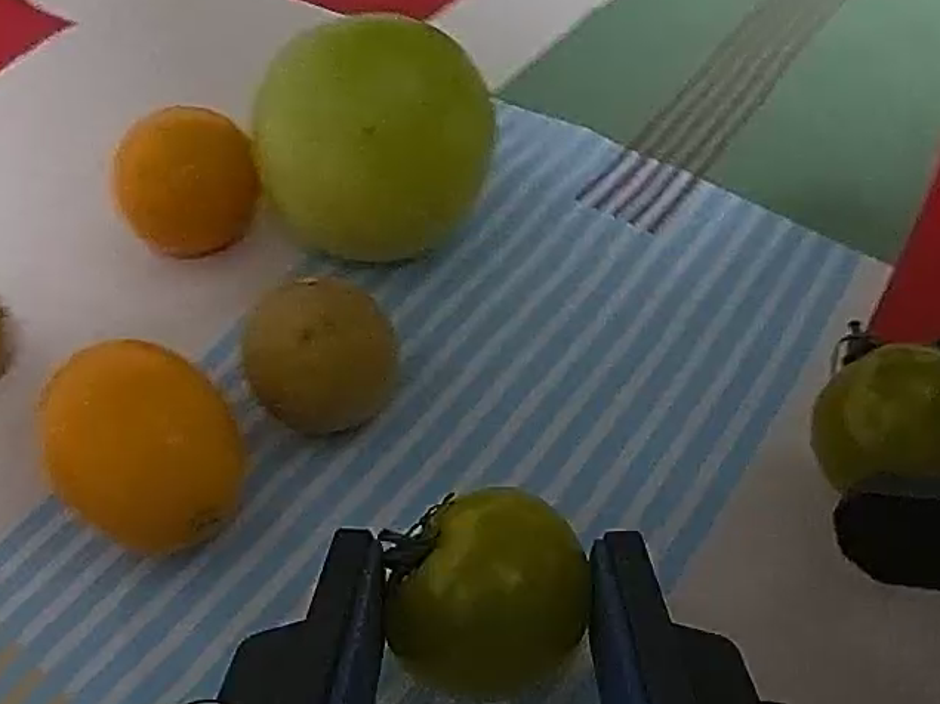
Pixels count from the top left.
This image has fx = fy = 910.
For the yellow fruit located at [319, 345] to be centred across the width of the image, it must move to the right.
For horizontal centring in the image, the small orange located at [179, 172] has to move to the right.
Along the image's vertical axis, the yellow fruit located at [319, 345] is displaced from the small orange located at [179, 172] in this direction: down.
